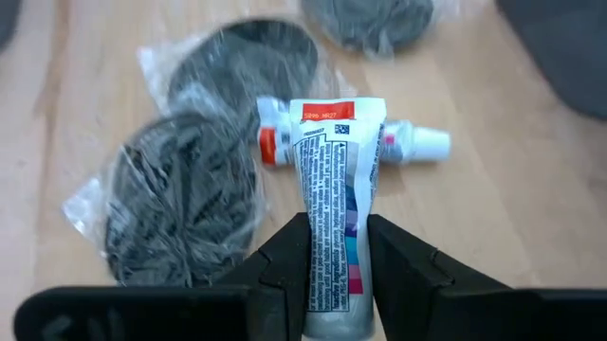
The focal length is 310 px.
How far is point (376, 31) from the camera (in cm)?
18.5
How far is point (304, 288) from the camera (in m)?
0.089
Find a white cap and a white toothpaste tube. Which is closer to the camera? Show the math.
White cap: at (431, 150), depth ≈ 15.1 cm
White toothpaste tube: at (336, 124), depth ≈ 10.0 cm
Comparison: 10.0 < 15.1
Closer to the camera: white toothpaste tube
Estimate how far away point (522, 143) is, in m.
0.166
